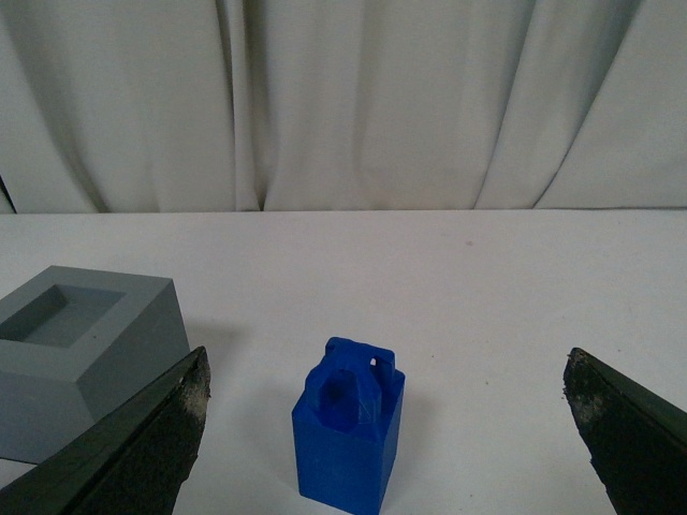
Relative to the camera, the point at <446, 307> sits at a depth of 396 mm.
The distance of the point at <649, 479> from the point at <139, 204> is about 623 mm.
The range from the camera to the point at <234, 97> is 465 mm.
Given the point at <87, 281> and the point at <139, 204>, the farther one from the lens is the point at <139, 204>.
